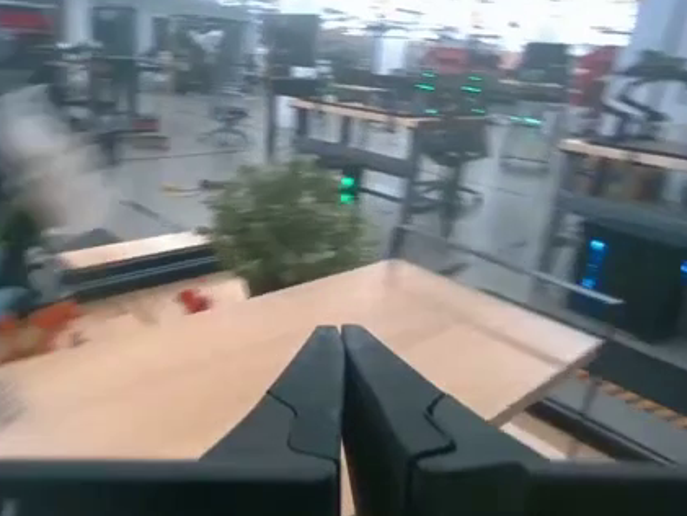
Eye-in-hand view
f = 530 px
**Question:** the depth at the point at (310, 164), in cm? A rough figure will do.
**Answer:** ~59 centimetres

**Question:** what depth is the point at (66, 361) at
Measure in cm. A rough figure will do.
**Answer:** ~29 centimetres

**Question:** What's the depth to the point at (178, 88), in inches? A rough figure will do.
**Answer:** ~157 inches

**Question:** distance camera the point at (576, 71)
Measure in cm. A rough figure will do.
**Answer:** ~312 centimetres

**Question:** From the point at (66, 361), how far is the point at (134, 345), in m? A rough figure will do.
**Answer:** ~0.04 metres

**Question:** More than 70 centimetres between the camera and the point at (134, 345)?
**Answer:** no

